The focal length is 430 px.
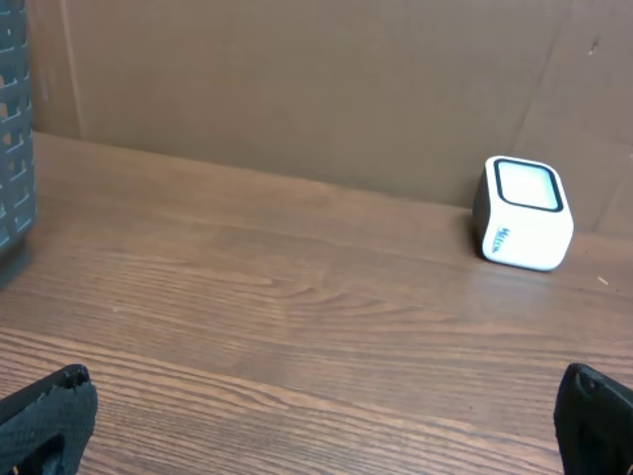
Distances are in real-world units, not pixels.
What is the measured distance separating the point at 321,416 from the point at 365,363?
0.062 metres

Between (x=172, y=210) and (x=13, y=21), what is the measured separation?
0.818 ft

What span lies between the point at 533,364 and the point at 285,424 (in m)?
0.214

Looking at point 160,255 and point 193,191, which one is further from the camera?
point 193,191

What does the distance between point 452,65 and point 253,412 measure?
0.470 m

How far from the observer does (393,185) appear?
629 mm

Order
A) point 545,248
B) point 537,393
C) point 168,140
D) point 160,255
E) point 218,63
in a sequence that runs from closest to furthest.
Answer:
point 537,393
point 160,255
point 545,248
point 218,63
point 168,140

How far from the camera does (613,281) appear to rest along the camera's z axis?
490mm

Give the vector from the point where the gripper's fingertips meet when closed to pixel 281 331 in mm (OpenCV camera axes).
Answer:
(-25, 43, 253)

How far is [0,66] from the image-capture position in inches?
10.77

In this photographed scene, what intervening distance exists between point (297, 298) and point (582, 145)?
0.433m

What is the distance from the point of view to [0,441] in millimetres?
63

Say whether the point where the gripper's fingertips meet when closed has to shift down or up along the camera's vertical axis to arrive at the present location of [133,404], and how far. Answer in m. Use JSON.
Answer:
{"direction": "down", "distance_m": 0.073}

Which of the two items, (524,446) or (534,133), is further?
(534,133)

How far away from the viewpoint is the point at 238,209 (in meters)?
0.522

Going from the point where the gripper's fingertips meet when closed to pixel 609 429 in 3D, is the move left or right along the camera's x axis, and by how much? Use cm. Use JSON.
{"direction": "right", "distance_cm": 5.5}

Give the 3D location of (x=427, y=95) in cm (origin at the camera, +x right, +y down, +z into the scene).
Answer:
(14.5, -18.5, 56.1)

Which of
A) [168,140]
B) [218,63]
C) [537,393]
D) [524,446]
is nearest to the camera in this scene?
[524,446]

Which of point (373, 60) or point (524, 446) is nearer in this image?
point (524, 446)

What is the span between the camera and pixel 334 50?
1.830 ft

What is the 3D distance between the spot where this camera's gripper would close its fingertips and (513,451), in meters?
0.252

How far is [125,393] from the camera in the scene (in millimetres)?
276

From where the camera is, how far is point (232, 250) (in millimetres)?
442

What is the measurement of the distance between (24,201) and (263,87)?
1.181 feet

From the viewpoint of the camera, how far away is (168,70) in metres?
0.621

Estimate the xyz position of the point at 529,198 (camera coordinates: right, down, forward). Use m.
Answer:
(0.238, -0.044, 0.484)

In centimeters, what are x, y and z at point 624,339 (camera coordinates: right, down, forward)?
(28.6, 9.5, 40.1)
